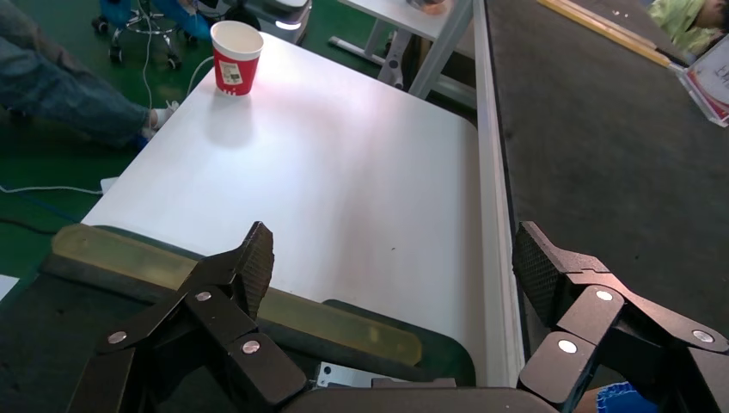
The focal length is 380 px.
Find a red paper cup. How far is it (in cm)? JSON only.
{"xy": [235, 52], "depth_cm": 61.6}
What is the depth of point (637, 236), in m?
0.454
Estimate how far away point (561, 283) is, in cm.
11.5
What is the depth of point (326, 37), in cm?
238.5
